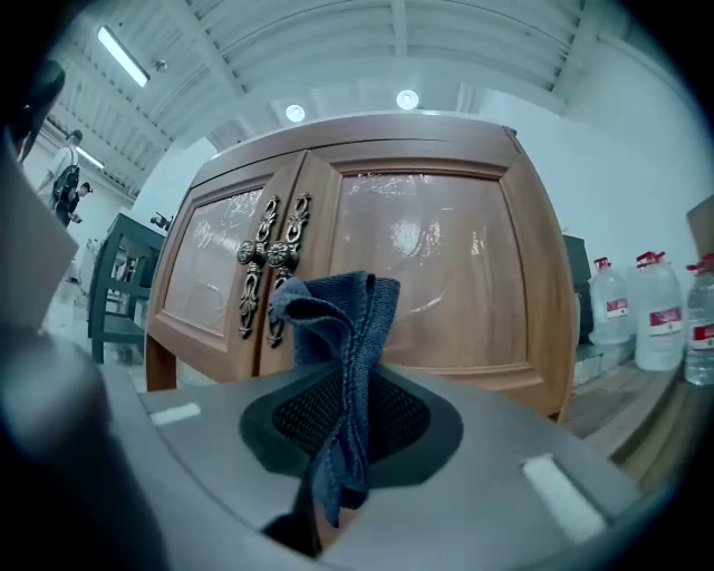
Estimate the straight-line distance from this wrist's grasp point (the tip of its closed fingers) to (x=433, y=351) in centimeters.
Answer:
6.7

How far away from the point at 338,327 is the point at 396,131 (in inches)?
9.17

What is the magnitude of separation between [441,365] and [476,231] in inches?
4.77

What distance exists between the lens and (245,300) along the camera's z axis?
0.475ft

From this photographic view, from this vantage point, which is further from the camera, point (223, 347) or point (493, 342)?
point (223, 347)

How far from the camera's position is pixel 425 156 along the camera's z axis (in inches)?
5.95

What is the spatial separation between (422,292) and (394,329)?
1.45 inches

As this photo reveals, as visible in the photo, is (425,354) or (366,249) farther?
(366,249)

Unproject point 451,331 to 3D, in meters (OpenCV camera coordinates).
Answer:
(0.074, 0.041, 0.120)

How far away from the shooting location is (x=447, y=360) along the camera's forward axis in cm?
11.7

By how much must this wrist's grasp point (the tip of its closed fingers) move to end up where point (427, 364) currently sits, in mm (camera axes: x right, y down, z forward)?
(62, 13, 13)

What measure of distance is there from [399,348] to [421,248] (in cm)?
8.5

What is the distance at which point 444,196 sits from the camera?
144 millimetres

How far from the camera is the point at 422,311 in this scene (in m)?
0.127

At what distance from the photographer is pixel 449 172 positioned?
0.146 m

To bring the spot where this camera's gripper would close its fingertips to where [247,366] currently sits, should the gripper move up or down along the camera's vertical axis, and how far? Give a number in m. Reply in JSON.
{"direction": "down", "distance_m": 0.028}

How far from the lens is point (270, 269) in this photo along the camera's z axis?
0.148 meters

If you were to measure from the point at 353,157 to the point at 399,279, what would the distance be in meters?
0.146

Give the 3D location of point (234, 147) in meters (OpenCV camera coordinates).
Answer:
(-0.235, -0.252, 0.228)

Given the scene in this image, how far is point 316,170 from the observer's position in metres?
0.171

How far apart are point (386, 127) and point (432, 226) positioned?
0.154 metres

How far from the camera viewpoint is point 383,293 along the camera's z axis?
105 mm

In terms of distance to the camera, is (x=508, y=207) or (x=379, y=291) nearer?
(x=379, y=291)

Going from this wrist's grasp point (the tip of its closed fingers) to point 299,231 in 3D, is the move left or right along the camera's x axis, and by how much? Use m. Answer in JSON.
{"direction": "left", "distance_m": 0.048}

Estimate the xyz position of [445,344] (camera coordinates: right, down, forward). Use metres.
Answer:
(0.069, 0.050, 0.119)
